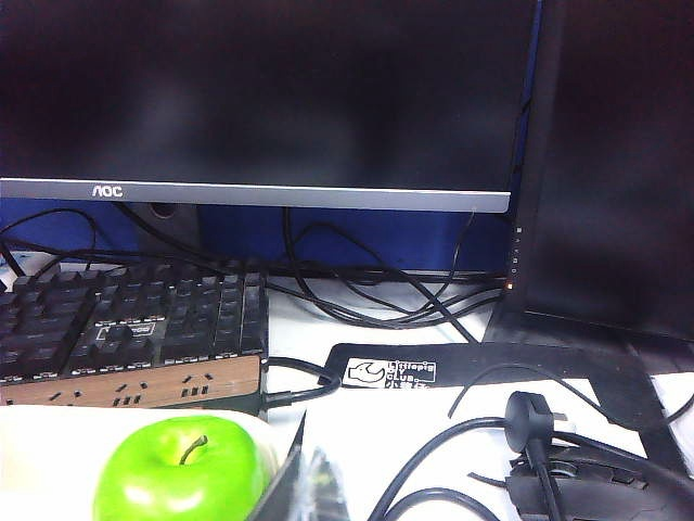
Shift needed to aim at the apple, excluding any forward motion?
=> Left 6.7 cm; down 11.4 cm
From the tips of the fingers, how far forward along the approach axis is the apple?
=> About 7.7 cm
